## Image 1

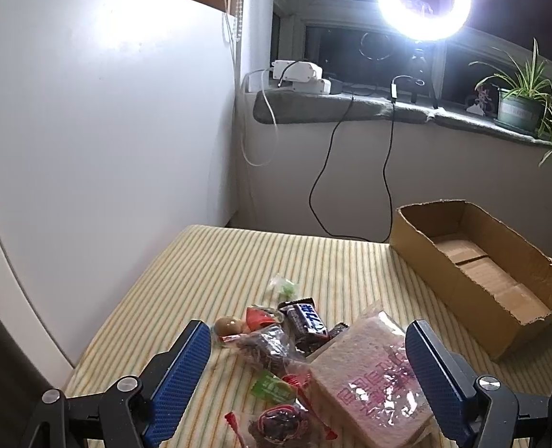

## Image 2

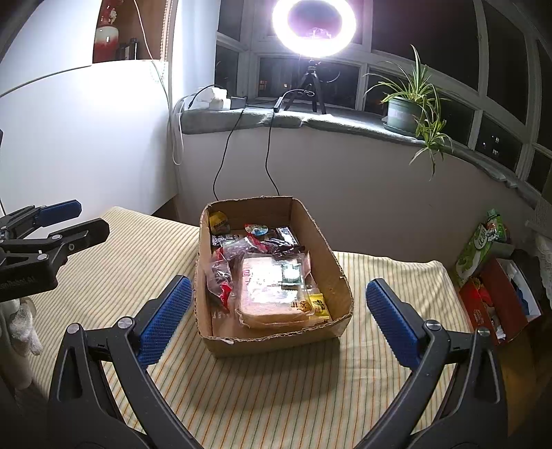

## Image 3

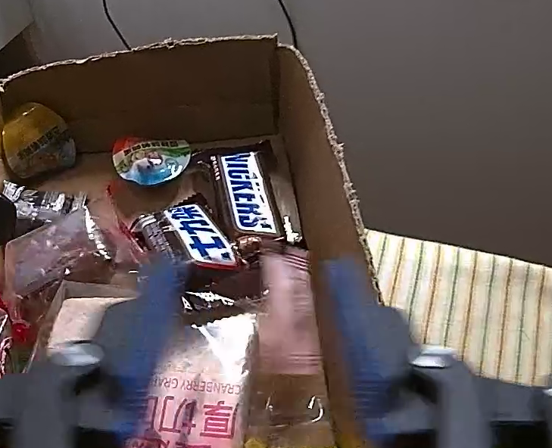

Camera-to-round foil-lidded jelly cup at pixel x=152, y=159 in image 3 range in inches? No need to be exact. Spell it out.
Nine inches.

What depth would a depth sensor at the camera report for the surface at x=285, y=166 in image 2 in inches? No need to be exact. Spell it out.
Twenty-five inches.

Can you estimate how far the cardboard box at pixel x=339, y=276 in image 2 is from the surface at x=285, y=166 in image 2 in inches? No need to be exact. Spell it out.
Seventeen inches.

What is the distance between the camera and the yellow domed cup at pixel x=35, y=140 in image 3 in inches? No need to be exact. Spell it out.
Nine inches.

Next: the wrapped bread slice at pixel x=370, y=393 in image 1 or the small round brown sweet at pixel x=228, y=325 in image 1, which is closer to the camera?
The wrapped bread slice.

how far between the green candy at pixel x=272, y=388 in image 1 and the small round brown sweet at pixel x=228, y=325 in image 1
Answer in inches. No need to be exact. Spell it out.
Three inches.

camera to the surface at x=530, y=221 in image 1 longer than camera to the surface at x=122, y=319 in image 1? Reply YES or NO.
YES.

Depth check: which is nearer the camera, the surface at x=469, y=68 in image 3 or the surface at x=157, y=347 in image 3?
The surface at x=157, y=347 in image 3.

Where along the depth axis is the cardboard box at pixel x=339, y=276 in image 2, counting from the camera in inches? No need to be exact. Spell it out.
Ten inches.

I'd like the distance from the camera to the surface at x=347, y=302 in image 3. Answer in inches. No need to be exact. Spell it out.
Four inches.

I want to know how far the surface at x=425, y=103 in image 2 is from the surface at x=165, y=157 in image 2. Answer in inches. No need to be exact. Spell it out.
Thirty-three inches.

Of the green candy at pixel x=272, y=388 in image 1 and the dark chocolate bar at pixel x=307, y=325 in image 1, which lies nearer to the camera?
The green candy.

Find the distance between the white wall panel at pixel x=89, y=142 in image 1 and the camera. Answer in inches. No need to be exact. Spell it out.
Eleven inches.

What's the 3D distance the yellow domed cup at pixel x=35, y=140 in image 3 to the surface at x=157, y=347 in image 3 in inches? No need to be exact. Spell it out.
Seven inches.

